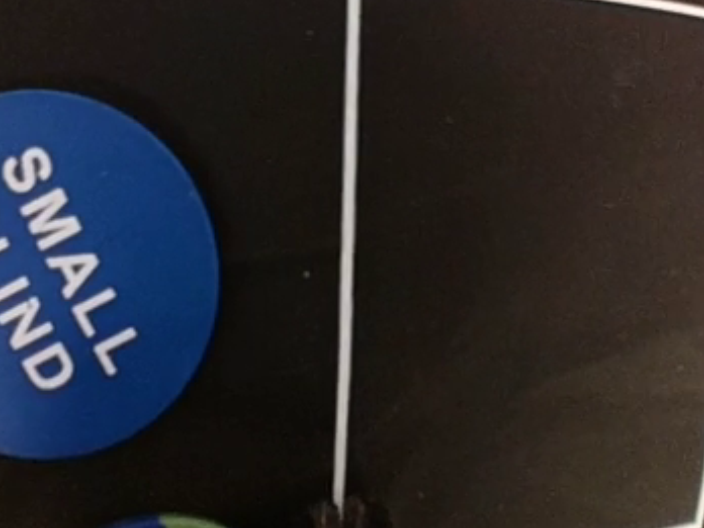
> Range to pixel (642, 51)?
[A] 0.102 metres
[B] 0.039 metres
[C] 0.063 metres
A
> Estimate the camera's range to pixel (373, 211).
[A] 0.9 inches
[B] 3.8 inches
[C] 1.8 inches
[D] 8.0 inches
B
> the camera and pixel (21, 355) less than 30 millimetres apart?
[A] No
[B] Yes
A
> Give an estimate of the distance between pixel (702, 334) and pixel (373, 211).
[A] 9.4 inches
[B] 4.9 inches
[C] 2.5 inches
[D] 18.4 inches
C
